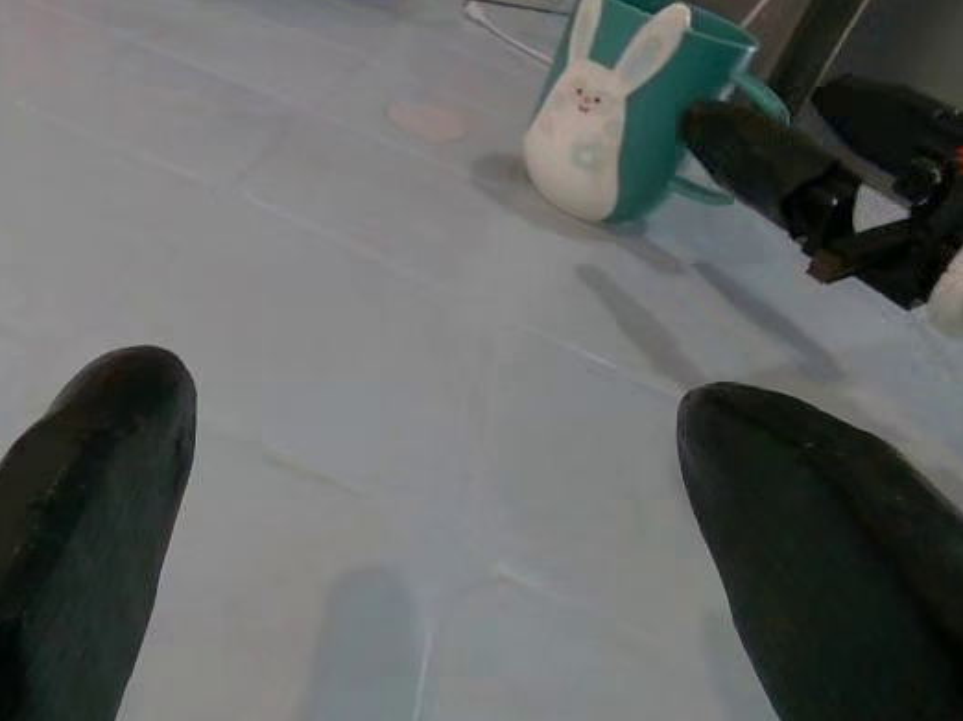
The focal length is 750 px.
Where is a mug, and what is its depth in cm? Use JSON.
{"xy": [641, 56], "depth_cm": 30.7}
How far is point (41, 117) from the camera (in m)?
0.301
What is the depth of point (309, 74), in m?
0.419
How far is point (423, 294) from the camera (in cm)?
26.8
